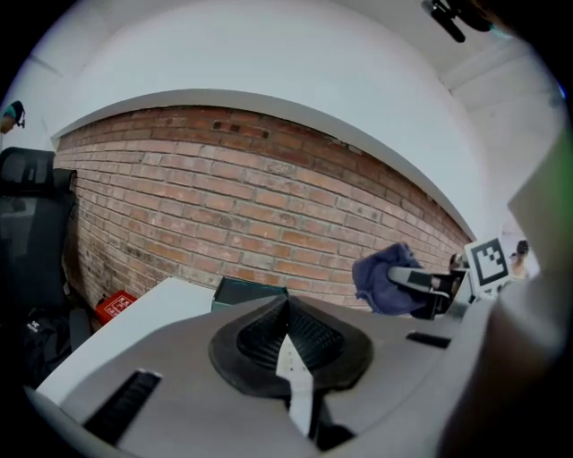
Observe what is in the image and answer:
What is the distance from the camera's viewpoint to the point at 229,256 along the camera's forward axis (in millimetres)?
480

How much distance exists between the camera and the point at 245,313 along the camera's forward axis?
2.98 inches

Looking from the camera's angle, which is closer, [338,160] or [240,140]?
[240,140]

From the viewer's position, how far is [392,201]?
0.554 m

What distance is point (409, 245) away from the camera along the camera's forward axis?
1.982 feet

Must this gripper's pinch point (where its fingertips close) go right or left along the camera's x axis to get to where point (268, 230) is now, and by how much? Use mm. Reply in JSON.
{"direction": "left", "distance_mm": 75}

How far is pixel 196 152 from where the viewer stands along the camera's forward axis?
1.387ft

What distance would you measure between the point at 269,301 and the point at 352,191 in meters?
0.552

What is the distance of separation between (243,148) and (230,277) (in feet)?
1.633

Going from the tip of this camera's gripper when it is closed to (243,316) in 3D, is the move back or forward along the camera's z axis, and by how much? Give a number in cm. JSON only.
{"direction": "back", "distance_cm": 3.8}

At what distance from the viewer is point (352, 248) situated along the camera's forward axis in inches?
21.47

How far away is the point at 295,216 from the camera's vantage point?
0.498 meters

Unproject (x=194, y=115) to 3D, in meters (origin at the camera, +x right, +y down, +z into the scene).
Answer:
(-0.383, -0.474, 0.399)

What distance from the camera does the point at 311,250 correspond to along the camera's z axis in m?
0.519

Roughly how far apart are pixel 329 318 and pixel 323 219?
46.8cm

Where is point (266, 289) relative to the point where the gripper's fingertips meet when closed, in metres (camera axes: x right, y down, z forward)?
(-0.083, 0.173, 0.367)

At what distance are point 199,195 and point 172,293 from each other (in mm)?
371

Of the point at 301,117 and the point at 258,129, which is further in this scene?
the point at 258,129

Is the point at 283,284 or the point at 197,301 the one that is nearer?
the point at 197,301

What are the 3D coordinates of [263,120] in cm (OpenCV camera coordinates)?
(-8.9, -42.7, 44.1)

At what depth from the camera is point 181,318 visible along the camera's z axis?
290 mm

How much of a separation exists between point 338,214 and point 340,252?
0.161m

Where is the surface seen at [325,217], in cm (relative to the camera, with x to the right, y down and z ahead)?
(15.2, -4.4, 51.4)

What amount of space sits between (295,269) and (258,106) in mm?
613

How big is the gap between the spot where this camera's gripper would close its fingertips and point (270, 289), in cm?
42.0
